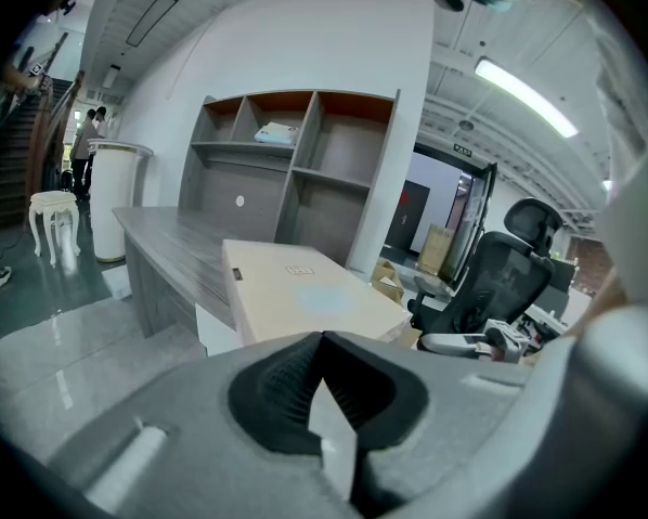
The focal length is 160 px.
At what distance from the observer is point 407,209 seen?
3913 mm

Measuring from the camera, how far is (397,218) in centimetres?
406.7

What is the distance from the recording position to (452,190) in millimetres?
3006

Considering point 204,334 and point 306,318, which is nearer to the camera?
point 306,318

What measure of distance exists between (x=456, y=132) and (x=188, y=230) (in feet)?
11.862

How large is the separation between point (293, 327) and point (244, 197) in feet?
2.290

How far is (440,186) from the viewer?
10.158ft

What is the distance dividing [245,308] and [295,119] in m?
0.716

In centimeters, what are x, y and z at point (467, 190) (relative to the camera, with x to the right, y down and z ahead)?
(317.2, -150.7, 274.7)

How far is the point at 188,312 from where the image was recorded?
634 millimetres

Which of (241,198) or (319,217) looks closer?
(319,217)

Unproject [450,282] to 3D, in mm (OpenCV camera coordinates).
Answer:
(2342, 441, 2599)

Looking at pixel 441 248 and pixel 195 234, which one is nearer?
pixel 195 234

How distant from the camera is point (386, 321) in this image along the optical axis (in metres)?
0.214

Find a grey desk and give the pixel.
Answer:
(168,246)

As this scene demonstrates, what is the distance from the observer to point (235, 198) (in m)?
0.683

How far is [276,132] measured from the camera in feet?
1.494

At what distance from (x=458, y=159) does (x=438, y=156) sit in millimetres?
423
